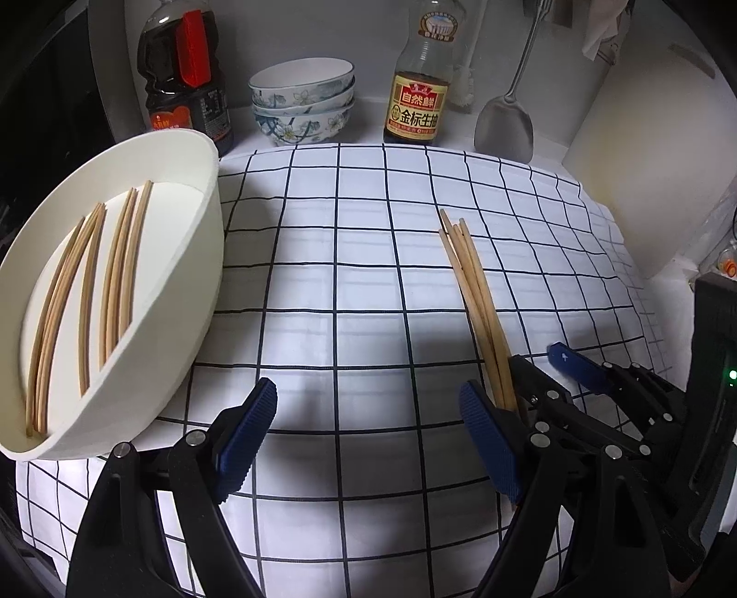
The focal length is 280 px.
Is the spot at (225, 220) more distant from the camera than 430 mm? No
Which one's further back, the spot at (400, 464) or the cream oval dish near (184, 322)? The spot at (400, 464)
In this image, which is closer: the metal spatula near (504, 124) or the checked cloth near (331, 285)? The checked cloth
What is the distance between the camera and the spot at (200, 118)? Approximately 21.7 cm
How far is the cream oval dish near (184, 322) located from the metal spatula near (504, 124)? Approximately 38.1 cm
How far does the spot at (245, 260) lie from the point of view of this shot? Approximately 19.9 cm
